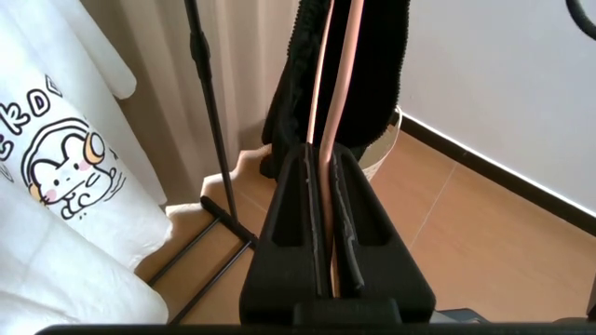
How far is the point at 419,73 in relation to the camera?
133.7cm

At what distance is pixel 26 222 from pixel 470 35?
1343 millimetres

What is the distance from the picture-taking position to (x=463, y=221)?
1.287 m

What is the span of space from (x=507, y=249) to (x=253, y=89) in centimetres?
119.3

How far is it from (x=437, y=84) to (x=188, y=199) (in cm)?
115.0

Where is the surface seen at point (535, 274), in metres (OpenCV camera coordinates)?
(0.922, 0.419, 1.162)

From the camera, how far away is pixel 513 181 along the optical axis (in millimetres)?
1345

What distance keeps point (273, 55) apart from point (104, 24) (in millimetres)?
604

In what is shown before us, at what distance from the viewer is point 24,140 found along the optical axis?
383 mm

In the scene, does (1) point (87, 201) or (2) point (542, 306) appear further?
(2) point (542, 306)

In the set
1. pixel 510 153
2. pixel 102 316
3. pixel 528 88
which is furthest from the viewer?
pixel 510 153

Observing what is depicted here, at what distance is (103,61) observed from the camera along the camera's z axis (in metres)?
0.550

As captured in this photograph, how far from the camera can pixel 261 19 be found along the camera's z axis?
0.911 metres

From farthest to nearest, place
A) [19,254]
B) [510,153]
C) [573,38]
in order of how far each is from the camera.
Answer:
[510,153], [573,38], [19,254]

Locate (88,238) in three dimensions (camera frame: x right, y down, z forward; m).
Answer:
(-0.387, 0.134, 0.560)

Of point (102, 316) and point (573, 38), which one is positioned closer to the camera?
point (102, 316)

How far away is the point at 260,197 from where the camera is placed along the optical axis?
1.297 m

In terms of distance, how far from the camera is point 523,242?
48.86 inches

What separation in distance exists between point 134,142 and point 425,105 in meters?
1.228

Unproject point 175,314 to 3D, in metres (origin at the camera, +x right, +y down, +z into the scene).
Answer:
(-0.401, 0.489, 0.997)

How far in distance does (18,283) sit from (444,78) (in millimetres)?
1419

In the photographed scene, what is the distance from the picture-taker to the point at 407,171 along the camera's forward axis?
143.4 cm

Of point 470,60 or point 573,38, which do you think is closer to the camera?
point 573,38
